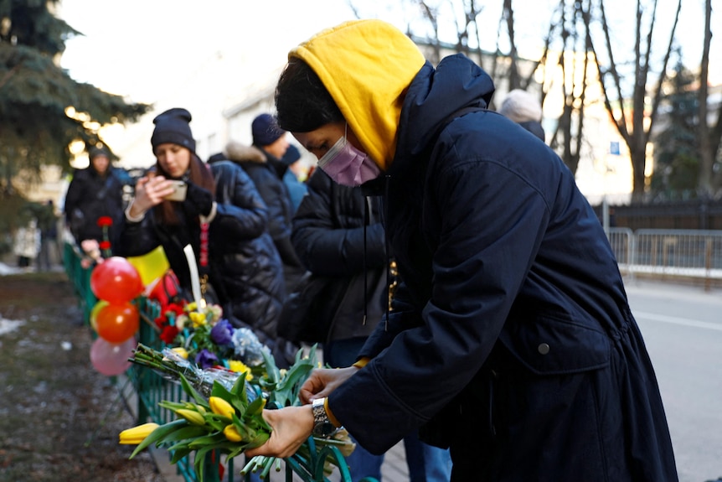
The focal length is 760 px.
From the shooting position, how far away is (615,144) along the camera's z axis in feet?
53.9

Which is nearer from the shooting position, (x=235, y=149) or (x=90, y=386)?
(x=235, y=149)

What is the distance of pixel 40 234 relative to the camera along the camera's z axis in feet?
61.7

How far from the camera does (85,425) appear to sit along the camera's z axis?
17.1 feet

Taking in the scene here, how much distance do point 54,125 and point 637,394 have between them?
1253 centimetres

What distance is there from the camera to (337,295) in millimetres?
3275

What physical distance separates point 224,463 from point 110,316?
2920 millimetres

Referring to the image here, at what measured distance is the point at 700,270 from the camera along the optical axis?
578 inches

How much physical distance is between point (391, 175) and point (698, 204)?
18727mm

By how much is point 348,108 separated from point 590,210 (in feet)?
1.85

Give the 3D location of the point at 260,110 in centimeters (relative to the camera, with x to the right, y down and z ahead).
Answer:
(-491, -641, 3712)

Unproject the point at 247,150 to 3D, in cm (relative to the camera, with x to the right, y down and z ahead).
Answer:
(-81, -64, 538)

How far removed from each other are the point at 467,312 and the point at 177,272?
3034 millimetres

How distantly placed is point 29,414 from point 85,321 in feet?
12.5

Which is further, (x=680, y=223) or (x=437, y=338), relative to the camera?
(x=680, y=223)

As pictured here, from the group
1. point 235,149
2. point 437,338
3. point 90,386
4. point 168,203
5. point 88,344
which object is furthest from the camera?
point 88,344

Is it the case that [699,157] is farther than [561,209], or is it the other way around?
[699,157]

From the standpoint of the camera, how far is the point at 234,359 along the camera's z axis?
3.06m

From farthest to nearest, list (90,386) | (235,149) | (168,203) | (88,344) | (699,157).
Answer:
(699,157)
(88,344)
(90,386)
(235,149)
(168,203)

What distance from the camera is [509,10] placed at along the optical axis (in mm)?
18984

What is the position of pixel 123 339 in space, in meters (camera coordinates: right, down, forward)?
(-1.57, 0.65, 5.01)

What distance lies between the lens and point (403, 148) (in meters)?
1.55

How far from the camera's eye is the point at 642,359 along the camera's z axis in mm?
1584
